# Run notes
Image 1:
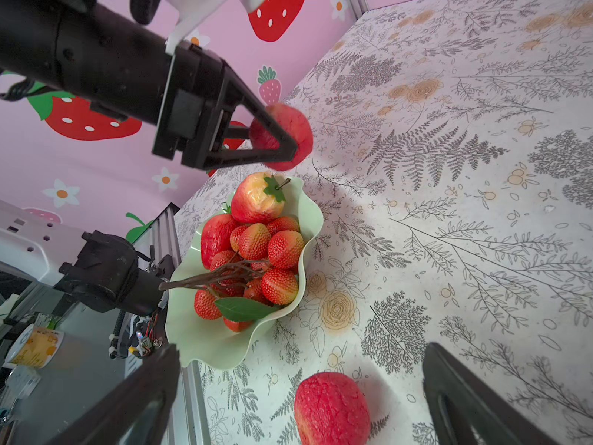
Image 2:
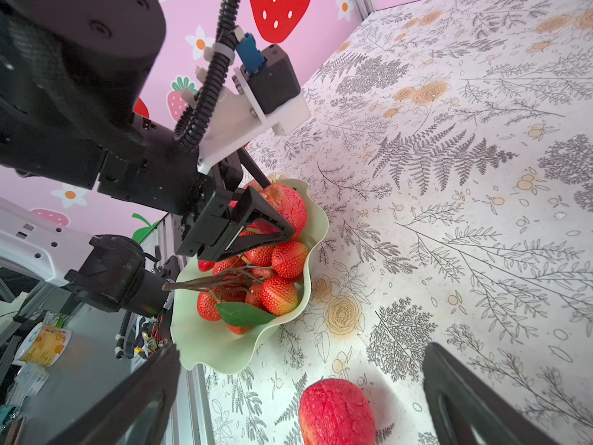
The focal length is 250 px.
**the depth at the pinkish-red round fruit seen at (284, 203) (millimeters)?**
245

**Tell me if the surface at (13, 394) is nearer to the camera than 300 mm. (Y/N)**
N.

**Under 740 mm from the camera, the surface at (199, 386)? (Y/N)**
Y.

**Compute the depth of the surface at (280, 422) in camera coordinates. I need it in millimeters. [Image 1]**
230

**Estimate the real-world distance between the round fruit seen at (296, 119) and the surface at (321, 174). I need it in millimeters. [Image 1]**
177

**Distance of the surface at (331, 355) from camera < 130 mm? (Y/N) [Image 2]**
N.

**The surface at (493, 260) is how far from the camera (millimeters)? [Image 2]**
202

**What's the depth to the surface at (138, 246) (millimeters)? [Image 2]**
384

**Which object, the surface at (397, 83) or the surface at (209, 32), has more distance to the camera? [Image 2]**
surface at (209, 32)

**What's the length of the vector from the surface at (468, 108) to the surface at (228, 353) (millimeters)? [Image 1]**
370

